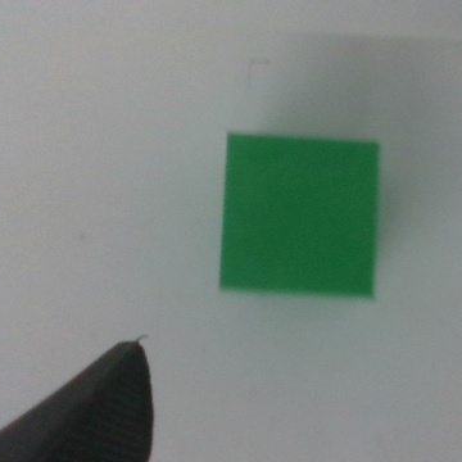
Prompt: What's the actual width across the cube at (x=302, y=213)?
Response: 5.0 cm

